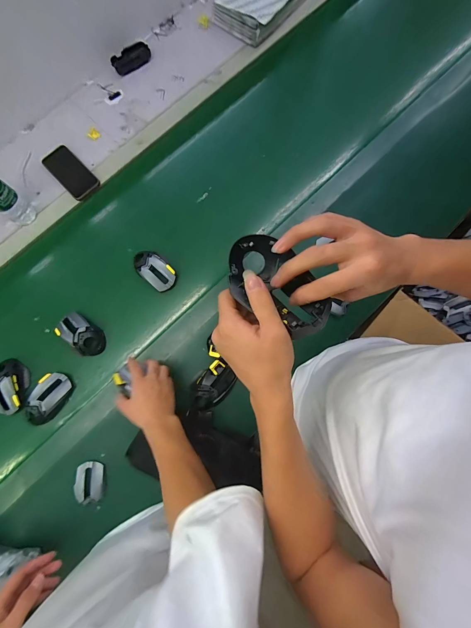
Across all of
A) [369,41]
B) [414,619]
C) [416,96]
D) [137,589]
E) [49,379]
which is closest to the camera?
[414,619]

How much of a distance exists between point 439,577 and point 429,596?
0.039 feet

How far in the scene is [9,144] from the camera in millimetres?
744

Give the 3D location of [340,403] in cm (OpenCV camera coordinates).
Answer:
(13.8, 11.7, 36.9)

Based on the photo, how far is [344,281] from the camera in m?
0.255

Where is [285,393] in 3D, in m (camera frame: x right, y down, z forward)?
(0.048, 0.077, 0.272)

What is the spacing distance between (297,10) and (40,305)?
3.493 feet

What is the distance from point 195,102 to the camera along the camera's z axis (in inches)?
29.90

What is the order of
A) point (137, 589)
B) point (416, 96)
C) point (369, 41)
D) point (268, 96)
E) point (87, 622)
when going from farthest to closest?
point (369, 41)
point (268, 96)
point (416, 96)
point (137, 589)
point (87, 622)

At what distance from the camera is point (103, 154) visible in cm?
72.8

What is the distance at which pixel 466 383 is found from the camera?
253mm

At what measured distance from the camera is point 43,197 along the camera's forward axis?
0.705m

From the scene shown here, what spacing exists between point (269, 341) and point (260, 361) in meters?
0.023

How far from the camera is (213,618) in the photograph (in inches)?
8.60

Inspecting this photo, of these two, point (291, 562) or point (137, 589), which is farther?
point (137, 589)

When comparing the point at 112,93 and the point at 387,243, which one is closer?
the point at 387,243

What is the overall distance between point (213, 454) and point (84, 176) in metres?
0.730

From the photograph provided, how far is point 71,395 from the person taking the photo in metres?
0.628

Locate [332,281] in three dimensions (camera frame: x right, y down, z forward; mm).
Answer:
(89, -30, 257)

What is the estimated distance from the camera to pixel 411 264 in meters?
0.280

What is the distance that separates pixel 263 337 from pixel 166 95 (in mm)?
830

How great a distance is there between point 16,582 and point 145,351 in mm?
400

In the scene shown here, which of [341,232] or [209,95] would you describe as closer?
[341,232]
